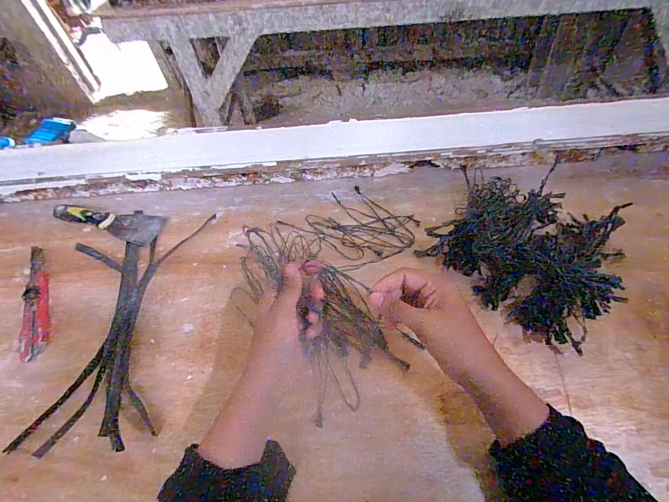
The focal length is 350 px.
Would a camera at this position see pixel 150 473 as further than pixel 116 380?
No

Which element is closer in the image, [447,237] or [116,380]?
[116,380]

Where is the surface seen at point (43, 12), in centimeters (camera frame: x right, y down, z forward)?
(-163.6, -134.4, 195.6)

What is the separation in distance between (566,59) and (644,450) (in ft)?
7.607

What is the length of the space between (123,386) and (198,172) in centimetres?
32.3

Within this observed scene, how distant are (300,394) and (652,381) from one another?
1.207ft

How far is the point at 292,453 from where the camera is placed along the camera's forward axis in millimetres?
339

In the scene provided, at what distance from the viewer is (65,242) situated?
0.528 m

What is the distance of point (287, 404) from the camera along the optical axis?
360mm

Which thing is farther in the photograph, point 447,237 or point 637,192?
point 637,192

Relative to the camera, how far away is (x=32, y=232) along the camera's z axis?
54.9 centimetres

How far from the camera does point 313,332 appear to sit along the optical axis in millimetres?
345

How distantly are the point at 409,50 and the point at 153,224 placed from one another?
219.8 centimetres

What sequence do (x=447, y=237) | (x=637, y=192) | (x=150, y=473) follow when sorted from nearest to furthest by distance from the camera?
1. (x=150, y=473)
2. (x=447, y=237)
3. (x=637, y=192)

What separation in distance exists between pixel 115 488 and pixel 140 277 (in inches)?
9.95

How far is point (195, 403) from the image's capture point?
379 mm

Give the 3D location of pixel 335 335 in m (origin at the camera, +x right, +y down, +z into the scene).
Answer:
(0.001, 0.099, 0.406)

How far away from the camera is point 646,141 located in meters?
0.522

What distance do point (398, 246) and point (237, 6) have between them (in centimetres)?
110.8

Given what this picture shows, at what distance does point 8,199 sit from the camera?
0.598 m

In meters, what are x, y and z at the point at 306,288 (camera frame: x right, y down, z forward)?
(-0.028, 0.037, 0.344)

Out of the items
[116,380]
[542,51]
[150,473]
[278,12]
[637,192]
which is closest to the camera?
[150,473]

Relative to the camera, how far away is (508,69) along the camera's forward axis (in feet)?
7.025
